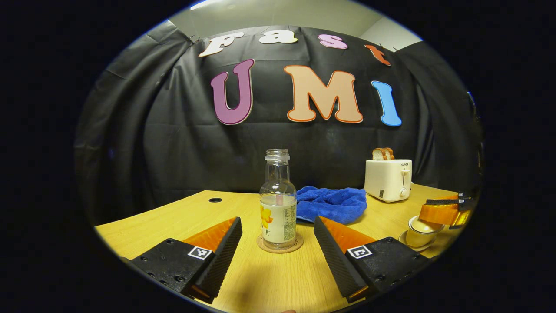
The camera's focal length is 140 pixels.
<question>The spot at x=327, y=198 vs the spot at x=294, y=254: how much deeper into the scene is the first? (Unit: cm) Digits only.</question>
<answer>14.7</answer>
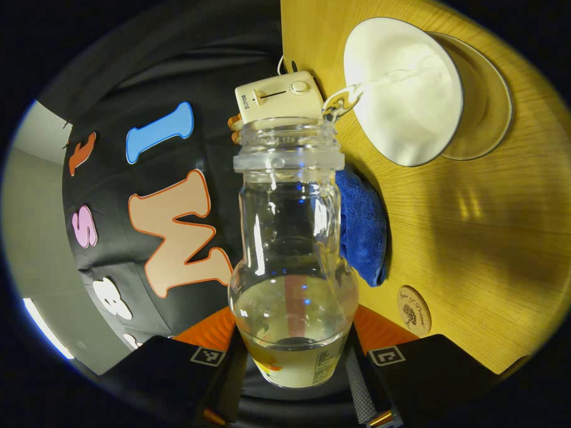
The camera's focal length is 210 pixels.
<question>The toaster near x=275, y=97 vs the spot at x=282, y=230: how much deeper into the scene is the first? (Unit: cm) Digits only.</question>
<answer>22.0</answer>
